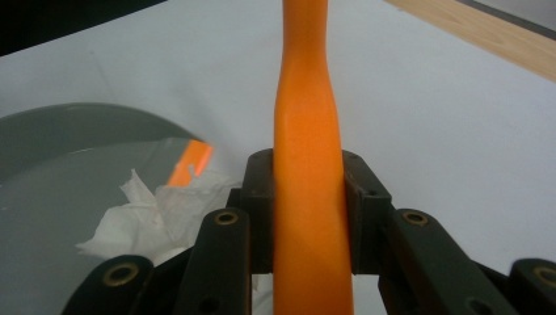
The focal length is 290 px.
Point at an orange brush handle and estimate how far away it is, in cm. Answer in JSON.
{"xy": [311, 246], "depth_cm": 7.8}
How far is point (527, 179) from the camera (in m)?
0.183
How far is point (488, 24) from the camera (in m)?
0.322
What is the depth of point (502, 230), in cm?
16.5
